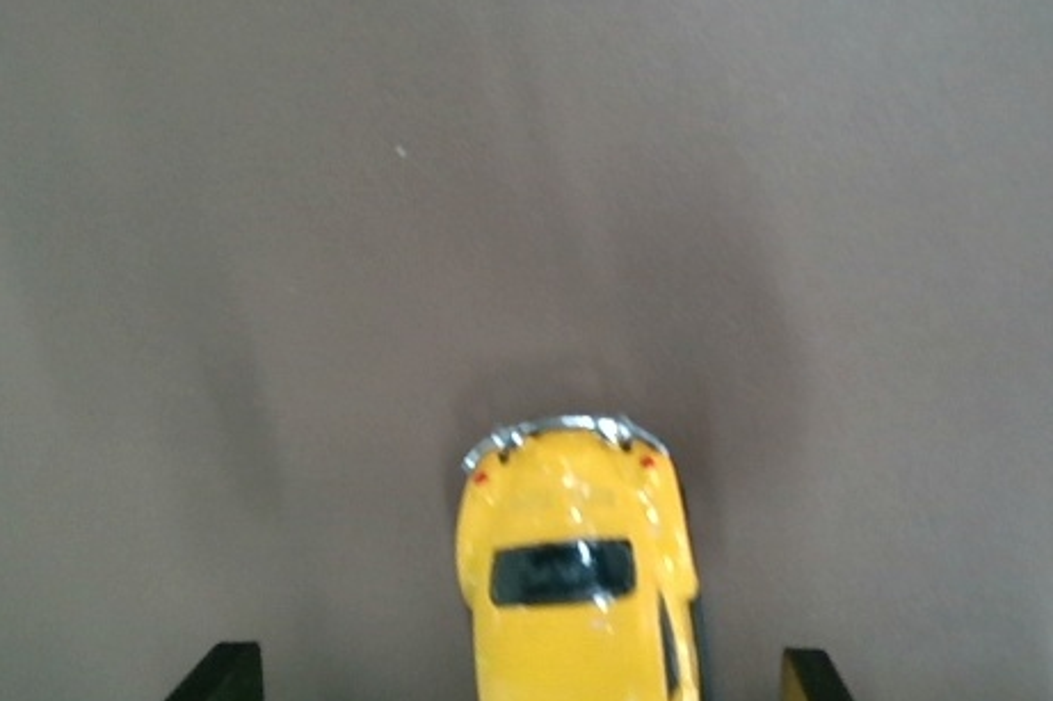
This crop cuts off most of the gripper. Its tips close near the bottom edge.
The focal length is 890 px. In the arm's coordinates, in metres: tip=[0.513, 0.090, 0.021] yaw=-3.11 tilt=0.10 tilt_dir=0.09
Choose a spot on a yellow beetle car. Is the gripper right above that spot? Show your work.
Yellow beetle car: at (574, 560)
Spot straight below the gripper: (529, 667)
Offset right in the image ≈ 0.009 m
Offset up in the image ≈ 0.021 m
Image right, in the arm's axes = (cos(yaw), sin(yaw)) = (cos(-3.11), sin(-3.11)) = (-1.000, -0.032)
Image up, in the arm's axes = (-sin(yaw), cos(yaw)) = (0.032, -1.000)
Move = offset right * image right + offset up * image up = 0.009 * (-1.000, -0.032) + 0.021 * (0.032, -1.000) = (-0.008, -0.021) m
New position = tip + move = (0.513, 0.090) + (-0.008, -0.021) = (0.505, 0.069) m
Length of the move = sqrt((-0.008)^2 + (-0.021)^2) = 0.022 m
Lined up (within 0.02 m)? 0.022 >= 0.02, so no
